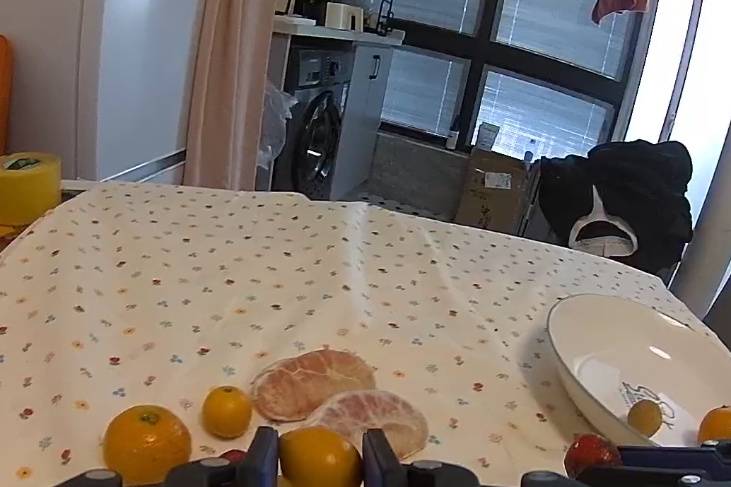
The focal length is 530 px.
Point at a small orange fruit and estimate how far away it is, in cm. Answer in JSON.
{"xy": [224, 416], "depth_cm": 25.2}
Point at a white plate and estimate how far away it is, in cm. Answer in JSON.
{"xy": [621, 352], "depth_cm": 37.6}
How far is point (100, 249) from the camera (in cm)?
39.6
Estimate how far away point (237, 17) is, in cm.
107.4
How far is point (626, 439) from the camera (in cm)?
26.1
